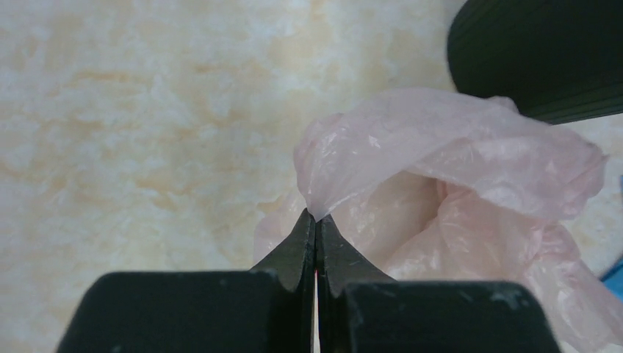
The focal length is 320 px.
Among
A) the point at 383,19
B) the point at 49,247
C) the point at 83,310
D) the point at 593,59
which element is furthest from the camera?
the point at 383,19

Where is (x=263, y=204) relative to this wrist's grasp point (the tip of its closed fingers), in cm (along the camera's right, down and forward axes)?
(-5.7, 1.0, 18.7)

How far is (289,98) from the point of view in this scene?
350 mm

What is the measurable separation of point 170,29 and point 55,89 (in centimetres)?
12.6

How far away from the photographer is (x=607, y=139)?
0.42m

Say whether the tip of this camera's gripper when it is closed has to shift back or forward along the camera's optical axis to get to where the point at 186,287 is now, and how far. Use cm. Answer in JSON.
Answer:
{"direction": "back", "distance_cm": 11.6}

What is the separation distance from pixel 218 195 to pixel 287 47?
17.9 centimetres

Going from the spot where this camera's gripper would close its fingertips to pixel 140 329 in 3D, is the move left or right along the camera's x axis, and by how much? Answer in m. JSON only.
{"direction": "left", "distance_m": 0.017}

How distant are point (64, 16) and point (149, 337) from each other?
16.17 inches

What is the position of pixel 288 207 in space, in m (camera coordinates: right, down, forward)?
(-0.030, 0.032, 0.340)

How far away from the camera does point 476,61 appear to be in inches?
13.35

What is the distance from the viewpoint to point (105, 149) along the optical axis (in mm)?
313

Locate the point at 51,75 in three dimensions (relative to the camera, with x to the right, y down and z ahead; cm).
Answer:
(-26.2, -10.0, 30.9)

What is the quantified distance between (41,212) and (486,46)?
466 mm

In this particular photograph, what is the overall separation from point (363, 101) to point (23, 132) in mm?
344

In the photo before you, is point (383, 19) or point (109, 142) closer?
point (109, 142)

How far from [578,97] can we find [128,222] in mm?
431

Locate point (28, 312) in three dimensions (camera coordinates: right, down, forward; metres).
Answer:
(-0.267, 0.126, 0.291)

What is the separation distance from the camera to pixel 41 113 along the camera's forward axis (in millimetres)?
305

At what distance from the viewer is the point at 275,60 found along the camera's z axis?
1.149ft

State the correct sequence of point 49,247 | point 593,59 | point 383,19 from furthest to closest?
point 383,19
point 49,247
point 593,59

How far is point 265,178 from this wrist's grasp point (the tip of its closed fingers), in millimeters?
198

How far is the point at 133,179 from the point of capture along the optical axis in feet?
1.03

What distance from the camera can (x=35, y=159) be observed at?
301mm

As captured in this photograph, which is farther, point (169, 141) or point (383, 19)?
point (383, 19)

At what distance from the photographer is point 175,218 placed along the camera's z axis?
1.049 ft
